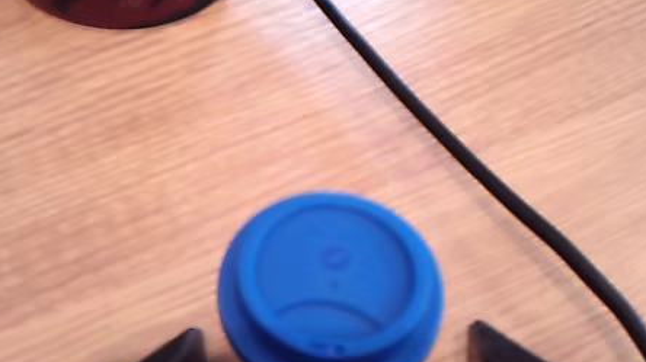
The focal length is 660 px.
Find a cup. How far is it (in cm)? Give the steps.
Location: (329, 284)
Edge pixels: (238, 354), (424, 242)
Span in pixels = √((424 − 238)² + (354 − 242)²) = 217 px
Real span ≈ 3.4 cm
Distance from the camera = focal length × real span ÷ span in pixels = 660 × 3.4 ÷ 217 = 10.3 cm
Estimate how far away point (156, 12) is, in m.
0.188
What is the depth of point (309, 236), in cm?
10.6
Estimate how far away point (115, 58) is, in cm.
18.4
